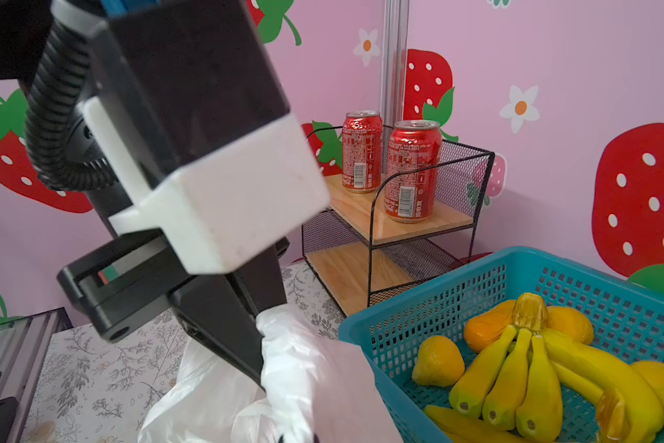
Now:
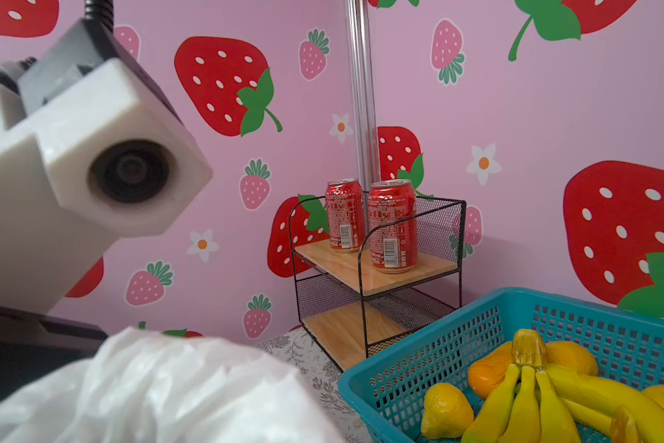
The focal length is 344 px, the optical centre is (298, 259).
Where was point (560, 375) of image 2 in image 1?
[556, 341]
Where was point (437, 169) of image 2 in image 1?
[467, 109]
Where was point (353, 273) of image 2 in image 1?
[363, 218]
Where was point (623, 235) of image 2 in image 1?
[655, 208]
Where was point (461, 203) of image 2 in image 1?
[489, 155]
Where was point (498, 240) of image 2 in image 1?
[519, 196]
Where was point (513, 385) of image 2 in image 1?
[507, 344]
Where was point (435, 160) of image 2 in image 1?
[467, 97]
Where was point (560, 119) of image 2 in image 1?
[620, 67]
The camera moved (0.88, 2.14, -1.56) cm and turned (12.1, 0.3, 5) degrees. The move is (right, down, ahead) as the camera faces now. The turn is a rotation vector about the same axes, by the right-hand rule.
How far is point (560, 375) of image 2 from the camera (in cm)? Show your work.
Match in image 1: (556, 341)
Lens distortion: small, but non-square pixels can throw off triangulation
Depth ~ 40.1 cm
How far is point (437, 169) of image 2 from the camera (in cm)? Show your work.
Match in image 1: (467, 109)
Lens distortion: small, but non-square pixels can throw off triangulation
Depth ~ 65.9 cm
